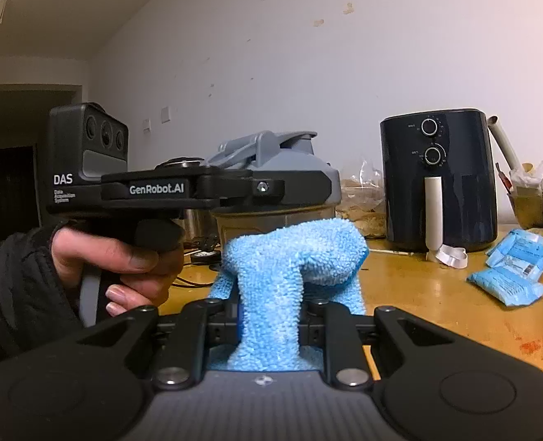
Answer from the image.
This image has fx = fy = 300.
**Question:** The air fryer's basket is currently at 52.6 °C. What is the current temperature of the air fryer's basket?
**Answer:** 52.6 °C

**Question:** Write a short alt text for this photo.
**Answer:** A black gripper holds a light blue cloth above a wooden counter in a kitchen-like room.

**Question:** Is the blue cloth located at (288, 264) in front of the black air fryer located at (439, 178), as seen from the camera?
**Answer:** yes

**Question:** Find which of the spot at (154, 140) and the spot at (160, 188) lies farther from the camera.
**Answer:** spot at (154, 140)

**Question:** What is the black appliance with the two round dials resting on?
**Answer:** It is resting on the wood-coloured counter.

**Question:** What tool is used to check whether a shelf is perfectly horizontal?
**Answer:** A spirit level

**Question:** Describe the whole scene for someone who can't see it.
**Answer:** A light blue cloth is held between the black fingers of a gripper in the foreground, and a hand grips another black device labelled GenRobot.AI on the left. Behind them is a shiny wood-coloured counter with a black appliance that has two round dials and a light handle. The wall behind is plain and pale.

